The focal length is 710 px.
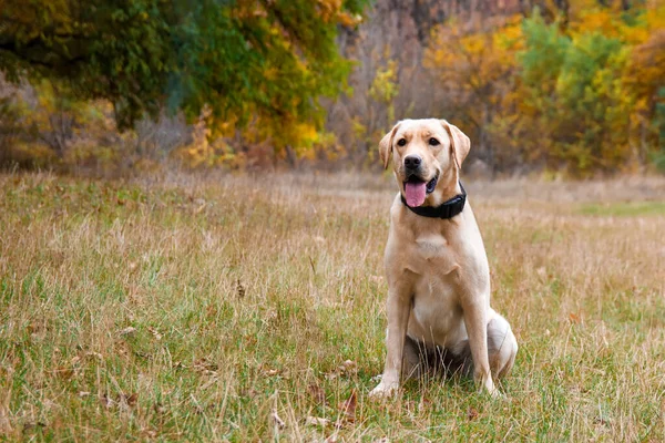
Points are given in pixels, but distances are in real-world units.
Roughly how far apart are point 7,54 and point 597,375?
10309 millimetres

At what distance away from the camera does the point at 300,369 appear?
378 cm

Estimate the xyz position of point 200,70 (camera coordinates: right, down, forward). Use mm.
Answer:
(-2183, -2494, 11703)

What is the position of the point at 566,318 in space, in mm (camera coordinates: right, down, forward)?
(1950, 807, 5906)

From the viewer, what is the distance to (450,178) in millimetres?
3807

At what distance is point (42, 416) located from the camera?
9.27ft

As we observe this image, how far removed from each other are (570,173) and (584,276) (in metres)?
27.8

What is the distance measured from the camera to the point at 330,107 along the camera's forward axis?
30531mm

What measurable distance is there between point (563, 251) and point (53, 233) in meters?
6.29

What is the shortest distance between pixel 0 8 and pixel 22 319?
6.85 meters

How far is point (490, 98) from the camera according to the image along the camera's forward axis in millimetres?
35156

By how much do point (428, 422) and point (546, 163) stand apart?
34.2 metres

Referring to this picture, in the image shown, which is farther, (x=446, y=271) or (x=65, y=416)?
(x=446, y=271)

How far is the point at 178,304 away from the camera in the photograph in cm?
459

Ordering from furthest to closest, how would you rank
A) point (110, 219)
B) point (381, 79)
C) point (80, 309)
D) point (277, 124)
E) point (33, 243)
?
point (381, 79)
point (277, 124)
point (110, 219)
point (33, 243)
point (80, 309)

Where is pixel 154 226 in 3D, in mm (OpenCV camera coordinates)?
(-1648, 46, 6578)

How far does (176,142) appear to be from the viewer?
15.0 meters

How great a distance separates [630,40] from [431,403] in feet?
116

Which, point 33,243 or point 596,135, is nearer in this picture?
point 33,243

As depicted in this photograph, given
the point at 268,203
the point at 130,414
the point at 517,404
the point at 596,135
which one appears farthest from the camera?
the point at 596,135

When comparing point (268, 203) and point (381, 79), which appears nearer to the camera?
point (268, 203)

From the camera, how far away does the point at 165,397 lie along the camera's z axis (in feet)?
10.2

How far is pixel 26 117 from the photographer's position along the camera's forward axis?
53.0 ft
